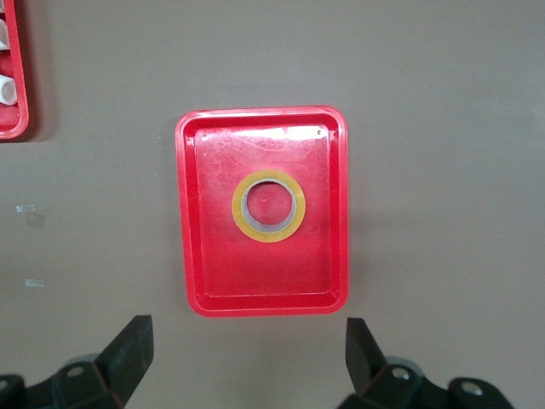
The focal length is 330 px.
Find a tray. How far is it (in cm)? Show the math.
Pixel: (190, 213)
Opposite edges: (260, 108), (267, 315)
Apparent span = √((267 - 260)² + (315 - 108)²) = 207 px
Actual span ≈ 33.2 cm
Depth = focal length · actual span / apparent span = 330 · 33.2 / 207 = 52.9 cm
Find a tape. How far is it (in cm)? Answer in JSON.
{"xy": [268, 206], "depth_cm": 54.9}
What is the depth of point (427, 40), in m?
0.51
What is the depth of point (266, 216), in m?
0.55
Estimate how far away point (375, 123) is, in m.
0.53
